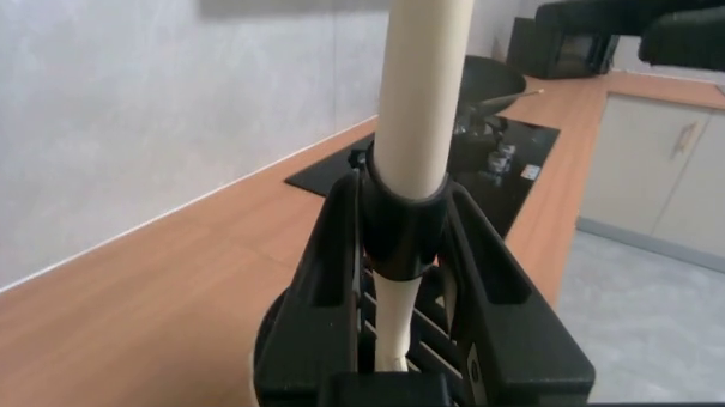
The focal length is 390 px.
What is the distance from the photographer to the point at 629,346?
125.3cm

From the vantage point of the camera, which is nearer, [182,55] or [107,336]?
[107,336]

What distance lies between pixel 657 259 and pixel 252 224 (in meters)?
1.747

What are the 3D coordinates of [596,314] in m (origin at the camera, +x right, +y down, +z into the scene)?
(0.834, 0.396, 1.358)

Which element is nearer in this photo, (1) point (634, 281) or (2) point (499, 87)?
(2) point (499, 87)

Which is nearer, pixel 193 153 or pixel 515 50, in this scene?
pixel 193 153

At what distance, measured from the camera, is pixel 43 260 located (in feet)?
1.700

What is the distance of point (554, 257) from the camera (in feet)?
1.936

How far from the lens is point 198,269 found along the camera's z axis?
53.7 cm

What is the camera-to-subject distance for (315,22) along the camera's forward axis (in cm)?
82.5

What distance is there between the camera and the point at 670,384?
1146 mm

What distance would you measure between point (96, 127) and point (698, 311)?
6.117 ft

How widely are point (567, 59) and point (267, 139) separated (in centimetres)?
126.7

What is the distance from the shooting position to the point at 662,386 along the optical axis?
3.737ft

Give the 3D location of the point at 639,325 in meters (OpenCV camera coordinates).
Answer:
(0.968, 0.425, 1.323)

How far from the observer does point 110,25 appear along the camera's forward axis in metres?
0.502

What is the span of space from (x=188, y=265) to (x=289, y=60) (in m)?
0.472
